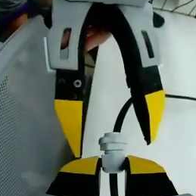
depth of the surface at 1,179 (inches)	7.4
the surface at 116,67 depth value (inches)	14.8
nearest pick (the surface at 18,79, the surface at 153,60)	surface at 153,60
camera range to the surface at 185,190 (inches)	9.4
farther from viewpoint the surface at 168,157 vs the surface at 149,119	surface at 168,157
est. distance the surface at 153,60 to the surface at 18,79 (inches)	8.3
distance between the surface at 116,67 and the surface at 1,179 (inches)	13.1
